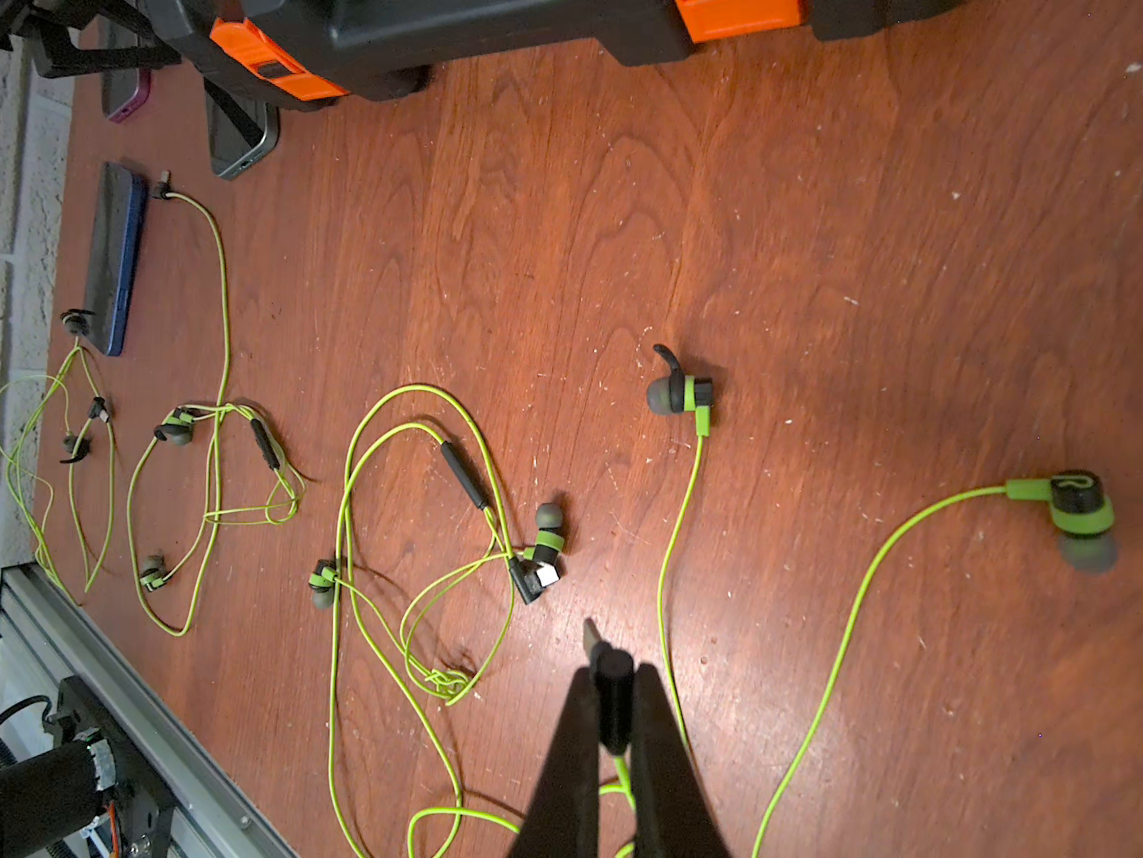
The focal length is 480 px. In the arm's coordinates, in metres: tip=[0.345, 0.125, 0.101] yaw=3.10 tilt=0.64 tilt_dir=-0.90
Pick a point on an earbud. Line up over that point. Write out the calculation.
Earbud: at (677, 395)
Going straight down, the gripper lands at: (729, 573)
Gap right in the picture ≈ -0.017 m
Gap up in the picture ≈ 0.060 m
Picture right, in the arm's axes = (cos(yaw), sin(yaw)) = (cos(3.10), sin(3.10)) = (-0.999, 0.042)
Picture up, in the arm's axes = (-sin(yaw), cos(yaw)) = (-0.042, -0.999)
Move = gap right * picture right + gap up * picture up = -0.017 * (-0.999, 0.042) + 0.060 * (-0.042, -0.999) = (0.014, -0.061) m
Goal = tip + move = (0.345, 0.125) + (0.014, -0.061) = (0.359, 0.064) m
Distance to move = sqrt(0.014^2 + (-0.061)^2) = 0.063 m
Lined up to begin with (within 0.02 m)? 0.063 >= 0.02, so no
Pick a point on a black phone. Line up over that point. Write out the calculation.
Black phone: at (244, 120)
Going straight down, the gripper lands at: (729, 573)
Gap right in the picture ≈ -0.317 m
Gap up in the picture ≈ 0.233 m
Picture right, in the arm's axes = (cos(yaw), sin(yaw)) = (cos(3.10), sin(3.10)) = (-0.999, 0.042)
Picture up, in the arm's axes = (-sin(yaw), cos(yaw)) = (-0.042, -0.999)
Move = gap right * picture right + gap up * picture up = -0.317 * (-0.999, 0.042) + 0.233 * (-0.042, -0.999) = (0.307, -0.246) m
Goal = tip + move = (0.345, 0.125) + (0.307, -0.246) = (0.652, -0.121) m
Distance to move = sqrt(0.307^2 + (-0.246)^2) = 0.393 m
Lined up to begin with (within 0.02 m)? 0.393 >= 0.02, so no
